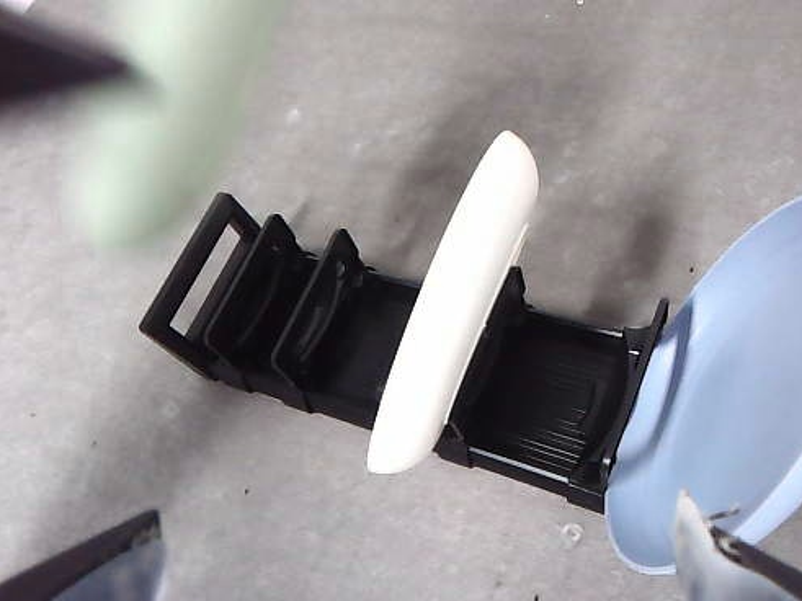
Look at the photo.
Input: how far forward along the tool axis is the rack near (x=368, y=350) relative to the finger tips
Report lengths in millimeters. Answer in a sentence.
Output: Along the tool axis, the rack near (x=368, y=350) sits beyond the tool tip by 391 millimeters.
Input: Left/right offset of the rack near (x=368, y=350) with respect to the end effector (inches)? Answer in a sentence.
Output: The horizontal offset in the image from the tool tip to the rack near (x=368, y=350) is 1.7 inches to the left.
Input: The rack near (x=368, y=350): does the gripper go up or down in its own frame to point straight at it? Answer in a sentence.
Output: For pointing at the rack near (x=368, y=350), the required vertical shift in the gripper frame is down.
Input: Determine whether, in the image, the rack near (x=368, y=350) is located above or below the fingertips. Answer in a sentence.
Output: The rack near (x=368, y=350) appears above the fingertips in the image.
